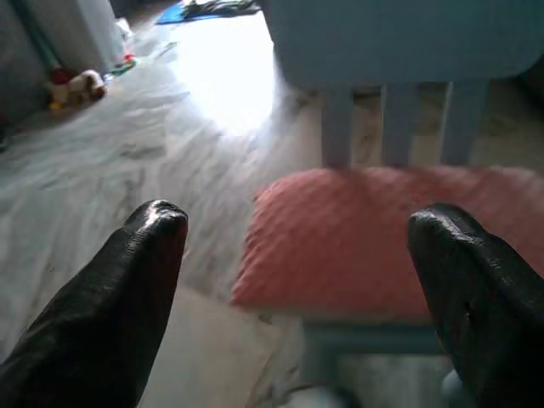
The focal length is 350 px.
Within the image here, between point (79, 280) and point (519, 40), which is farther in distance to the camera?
point (519, 40)

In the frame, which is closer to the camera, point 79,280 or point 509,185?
point 79,280

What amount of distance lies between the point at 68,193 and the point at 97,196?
0.363 feet

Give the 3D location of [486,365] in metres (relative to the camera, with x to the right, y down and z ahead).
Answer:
(0.040, 0.030, 0.066)

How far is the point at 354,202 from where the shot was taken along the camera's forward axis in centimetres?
45.0

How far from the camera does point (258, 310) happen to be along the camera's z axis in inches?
15.53

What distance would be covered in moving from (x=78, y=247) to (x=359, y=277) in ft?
2.79

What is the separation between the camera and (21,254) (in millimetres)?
957

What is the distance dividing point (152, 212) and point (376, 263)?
345 mm

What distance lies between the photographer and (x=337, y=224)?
43.1 cm

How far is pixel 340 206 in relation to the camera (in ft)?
1.47

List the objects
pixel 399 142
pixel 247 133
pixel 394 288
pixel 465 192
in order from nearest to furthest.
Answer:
pixel 394 288, pixel 465 192, pixel 399 142, pixel 247 133

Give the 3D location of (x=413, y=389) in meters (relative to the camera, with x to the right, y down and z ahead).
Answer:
(0.251, 0.337, 0.639)

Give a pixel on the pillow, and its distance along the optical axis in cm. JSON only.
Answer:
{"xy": [375, 239], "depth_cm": 41.3}

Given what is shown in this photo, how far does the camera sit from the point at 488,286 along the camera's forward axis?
2.54 inches

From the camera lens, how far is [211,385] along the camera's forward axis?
2.319 ft

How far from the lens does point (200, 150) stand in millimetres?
1189

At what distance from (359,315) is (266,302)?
4.07 inches
